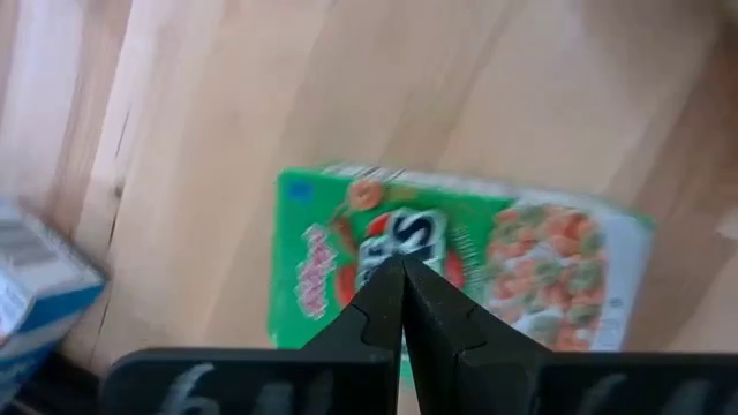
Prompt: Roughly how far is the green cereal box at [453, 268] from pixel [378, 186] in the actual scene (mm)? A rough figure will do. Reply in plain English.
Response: distance from the green cereal box at [453, 268] to pixel [378, 186] is roughly 39 mm

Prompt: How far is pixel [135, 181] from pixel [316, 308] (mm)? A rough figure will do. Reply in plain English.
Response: Between pixel [135, 181] and pixel [316, 308], the distance is 124 mm.

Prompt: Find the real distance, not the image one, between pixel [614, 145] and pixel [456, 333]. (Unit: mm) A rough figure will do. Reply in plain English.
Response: Straight-line distance, pixel [614, 145] to pixel [456, 333]: 131 mm.

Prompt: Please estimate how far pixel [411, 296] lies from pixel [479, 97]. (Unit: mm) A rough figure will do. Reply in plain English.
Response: Taking depth into account, pixel [411, 296] and pixel [479, 97] are 106 mm apart.

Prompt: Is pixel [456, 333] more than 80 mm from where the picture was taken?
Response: no

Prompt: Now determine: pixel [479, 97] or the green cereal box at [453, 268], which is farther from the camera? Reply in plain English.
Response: Between the green cereal box at [453, 268] and pixel [479, 97], the one that lies farther from the camera is pixel [479, 97].

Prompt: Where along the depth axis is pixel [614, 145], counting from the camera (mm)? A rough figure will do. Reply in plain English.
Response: The distance between the lens and pixel [614, 145] is 151 mm.

